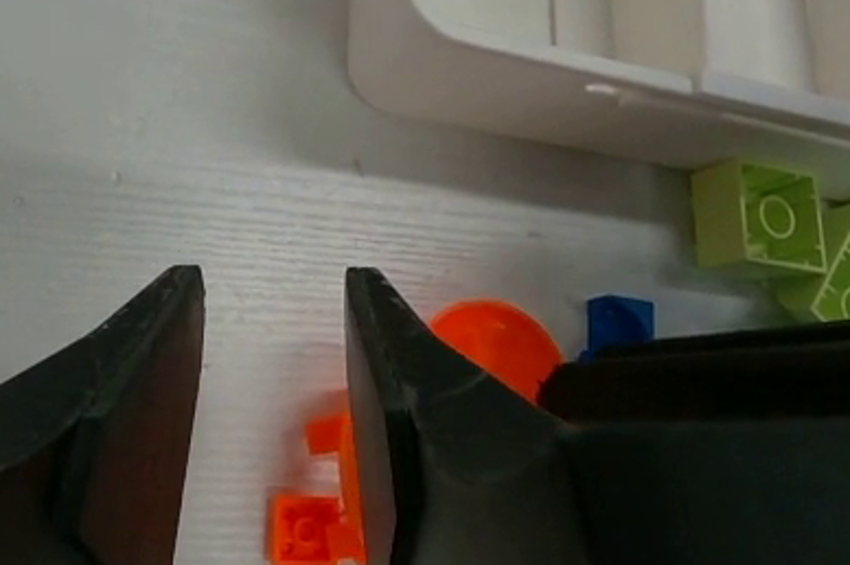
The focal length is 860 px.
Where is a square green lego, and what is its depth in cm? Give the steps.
Location: (759, 228)
Edge pixels: (696, 223), (820, 214)
Size in pixels = √((820 - 696)² + (223 - 214)²) = 124 px
Physical size ≈ 3.7 cm
Distance = focal length × physical size / size in pixels = 860 × 3.7 / 124 = 25.7 cm
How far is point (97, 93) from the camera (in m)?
0.219
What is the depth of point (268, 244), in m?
0.223
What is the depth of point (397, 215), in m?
0.237
